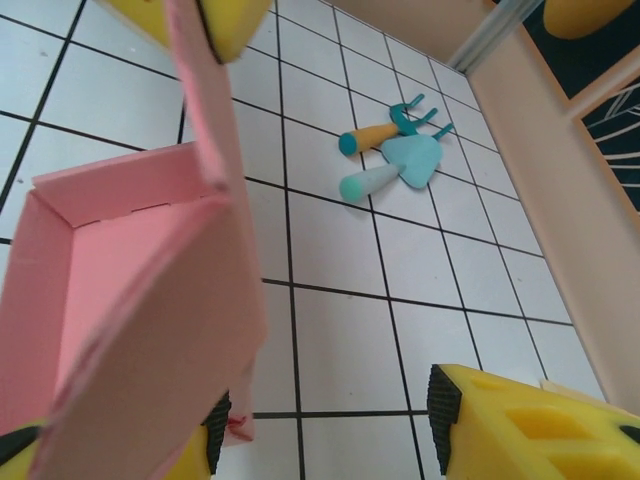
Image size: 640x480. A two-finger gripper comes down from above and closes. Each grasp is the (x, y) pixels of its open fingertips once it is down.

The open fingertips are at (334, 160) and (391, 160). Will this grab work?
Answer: No

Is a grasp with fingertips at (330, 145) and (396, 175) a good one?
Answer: No

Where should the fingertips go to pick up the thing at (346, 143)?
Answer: [[336, 133], [392, 188]]

